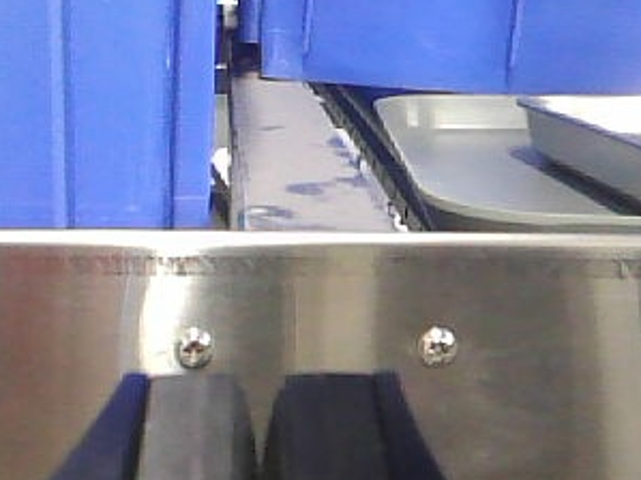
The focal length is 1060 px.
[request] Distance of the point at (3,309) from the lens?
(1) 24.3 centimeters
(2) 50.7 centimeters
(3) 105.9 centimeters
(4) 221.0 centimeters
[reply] 1
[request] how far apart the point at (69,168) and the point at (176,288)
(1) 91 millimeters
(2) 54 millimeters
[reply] 2
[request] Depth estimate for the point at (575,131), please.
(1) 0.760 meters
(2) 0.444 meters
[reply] 2
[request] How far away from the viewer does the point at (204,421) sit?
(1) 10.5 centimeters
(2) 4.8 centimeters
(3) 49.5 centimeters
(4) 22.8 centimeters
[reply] 1
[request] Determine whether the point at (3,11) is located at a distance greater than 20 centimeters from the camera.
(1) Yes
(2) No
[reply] 1
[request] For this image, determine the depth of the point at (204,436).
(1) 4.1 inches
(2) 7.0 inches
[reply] 1
